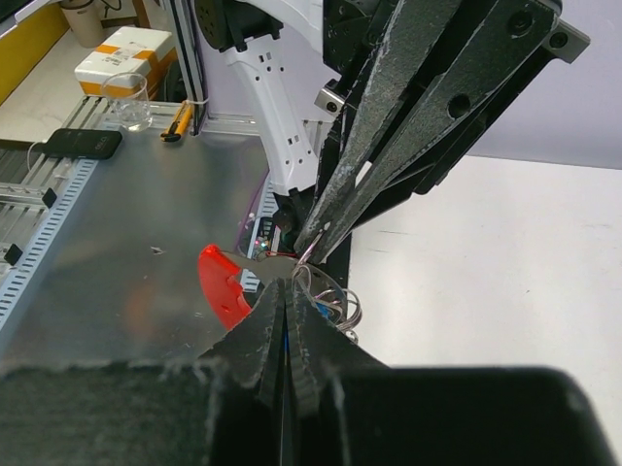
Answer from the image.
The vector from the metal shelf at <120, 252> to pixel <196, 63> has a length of 38.0 centimetres.
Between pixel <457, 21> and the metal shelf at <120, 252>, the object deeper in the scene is the metal shelf at <120, 252>.
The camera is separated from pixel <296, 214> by 61.6 centimetres.
